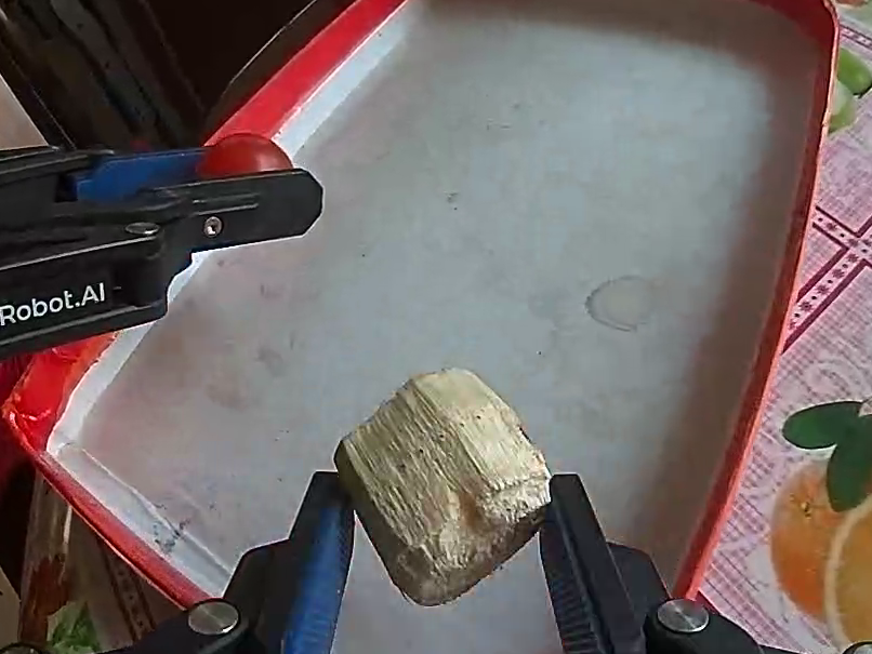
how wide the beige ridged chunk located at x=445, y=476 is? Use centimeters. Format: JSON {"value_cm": 3.2}
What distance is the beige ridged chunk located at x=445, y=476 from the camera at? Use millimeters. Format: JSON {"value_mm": 108}
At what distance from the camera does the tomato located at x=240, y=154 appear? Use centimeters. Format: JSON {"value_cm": 18.3}
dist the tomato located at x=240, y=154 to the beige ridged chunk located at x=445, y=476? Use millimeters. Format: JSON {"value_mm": 121}
